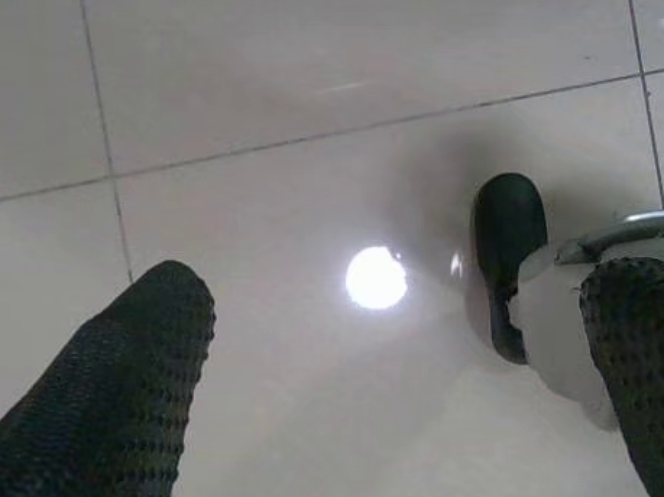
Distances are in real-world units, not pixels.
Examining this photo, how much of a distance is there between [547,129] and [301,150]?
0.246 metres

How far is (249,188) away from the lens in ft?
1.959

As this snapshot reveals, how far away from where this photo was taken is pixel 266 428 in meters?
0.616

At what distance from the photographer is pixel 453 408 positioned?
0.598 metres

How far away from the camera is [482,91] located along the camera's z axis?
1.849ft

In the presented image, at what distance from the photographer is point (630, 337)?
0.084 m

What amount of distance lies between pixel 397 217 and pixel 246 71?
0.207 m

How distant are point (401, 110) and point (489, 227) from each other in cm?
14.3

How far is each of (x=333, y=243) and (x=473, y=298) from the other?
0.151 m

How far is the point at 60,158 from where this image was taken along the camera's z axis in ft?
1.979

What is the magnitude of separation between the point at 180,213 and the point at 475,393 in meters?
0.352

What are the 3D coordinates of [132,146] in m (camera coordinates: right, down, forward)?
(-0.201, -0.103, 0.601)

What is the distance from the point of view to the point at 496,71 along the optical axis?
1.843 ft

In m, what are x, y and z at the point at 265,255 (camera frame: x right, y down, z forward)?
(-0.067, 0.007, 0.600)

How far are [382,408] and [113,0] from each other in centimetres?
48.9

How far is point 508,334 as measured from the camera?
1.860 ft

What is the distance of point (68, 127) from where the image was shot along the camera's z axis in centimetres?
60.0

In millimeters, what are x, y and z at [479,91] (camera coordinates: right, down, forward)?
(142, -151, 564)
